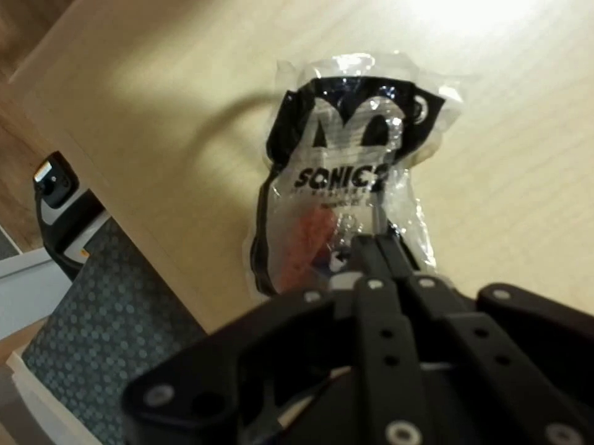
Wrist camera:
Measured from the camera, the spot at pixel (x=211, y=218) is 12.8 inches away.
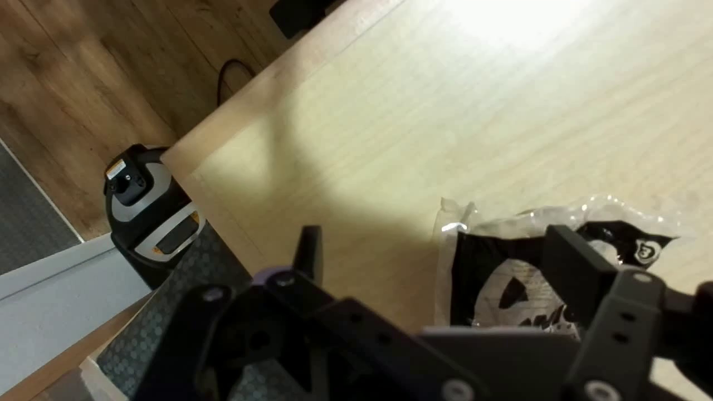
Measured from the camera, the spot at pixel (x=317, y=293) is 4.3 inches away.
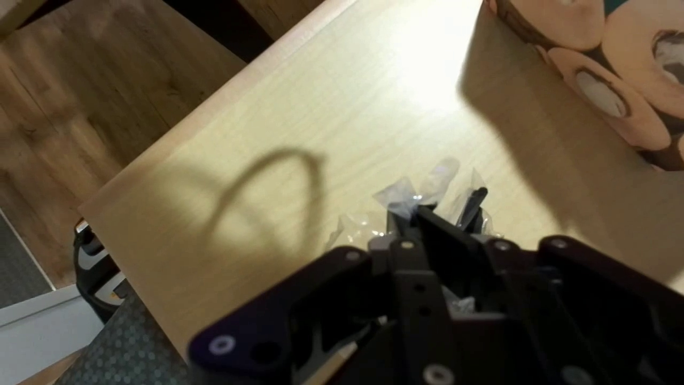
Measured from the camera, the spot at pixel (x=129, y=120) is 48.0 inches away.
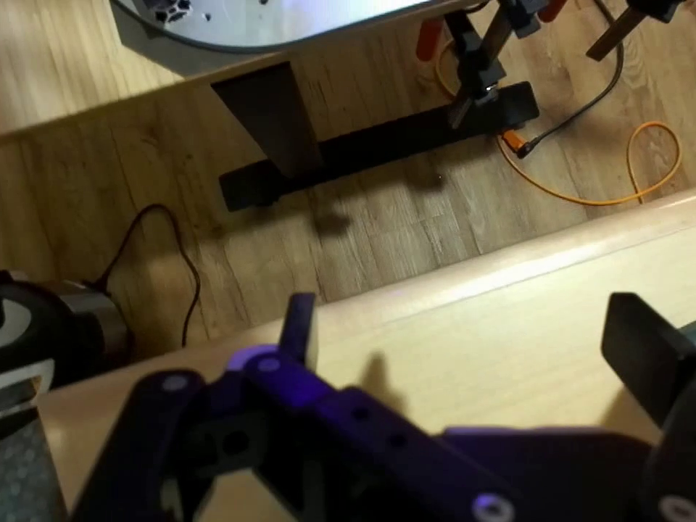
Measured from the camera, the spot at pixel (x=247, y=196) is 43.0 inches away.
